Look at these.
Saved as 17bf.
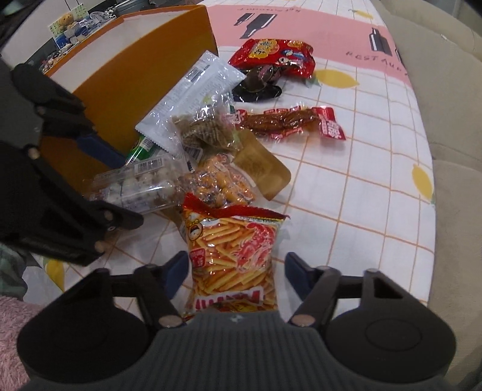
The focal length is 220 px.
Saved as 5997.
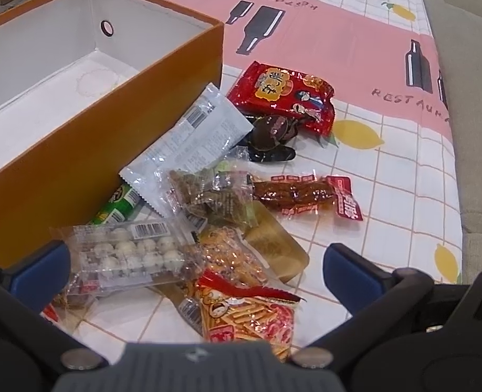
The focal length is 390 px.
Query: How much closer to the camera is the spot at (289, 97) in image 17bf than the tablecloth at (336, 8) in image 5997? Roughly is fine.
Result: 0.40 meters
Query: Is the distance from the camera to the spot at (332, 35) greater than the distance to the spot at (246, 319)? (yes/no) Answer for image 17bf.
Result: yes
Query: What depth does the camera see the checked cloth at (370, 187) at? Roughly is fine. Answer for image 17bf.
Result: 0.19 meters
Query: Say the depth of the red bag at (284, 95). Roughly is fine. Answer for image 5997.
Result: 0.43 meters
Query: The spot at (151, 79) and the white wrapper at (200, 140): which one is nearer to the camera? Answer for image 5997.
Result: the spot at (151, 79)
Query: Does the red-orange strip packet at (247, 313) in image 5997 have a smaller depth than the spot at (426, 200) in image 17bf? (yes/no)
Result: no
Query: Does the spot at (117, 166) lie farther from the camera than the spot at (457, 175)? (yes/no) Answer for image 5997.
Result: no
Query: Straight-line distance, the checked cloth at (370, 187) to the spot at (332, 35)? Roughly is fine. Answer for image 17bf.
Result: 0.34 meters
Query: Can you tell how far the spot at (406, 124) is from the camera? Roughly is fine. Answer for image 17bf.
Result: 0.21 meters
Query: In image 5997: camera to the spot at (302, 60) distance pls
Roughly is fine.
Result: 0.52 meters
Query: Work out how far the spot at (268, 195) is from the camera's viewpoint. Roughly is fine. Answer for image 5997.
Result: 0.35 meters
